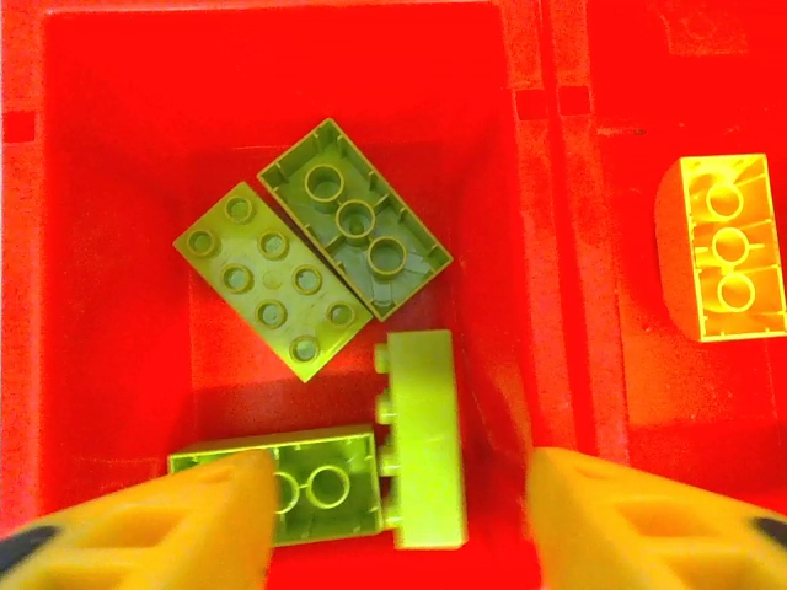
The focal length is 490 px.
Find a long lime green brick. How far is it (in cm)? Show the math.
Pixel: (370, 236)
Edge pixels: (293, 146), (417, 290)
Size in pixels = √((417 - 293)² + (290 - 146)²) = 190 px
Actual size ≈ 6.2 cm
Distance from the camera = focal length × actual size / size in pixels = 490 × 6.2 / 190 = 16.0 cm
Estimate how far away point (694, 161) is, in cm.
17.0
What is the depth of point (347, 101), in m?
0.151
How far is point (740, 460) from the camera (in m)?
0.181
